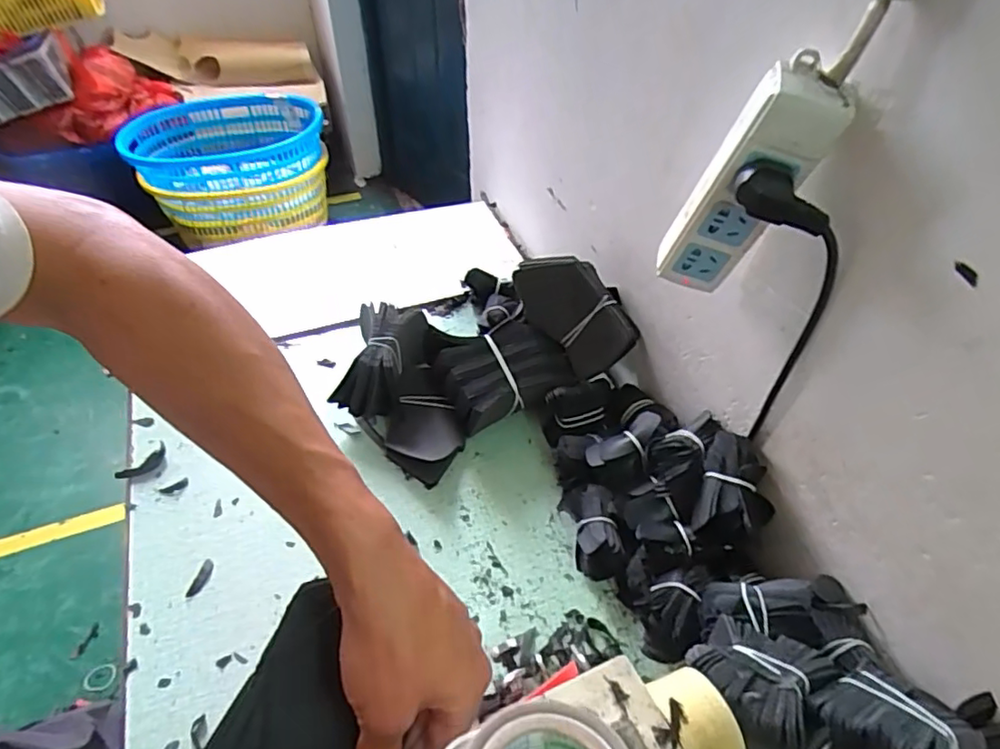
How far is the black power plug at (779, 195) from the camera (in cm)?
37.5
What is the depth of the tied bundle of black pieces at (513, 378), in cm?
66.1
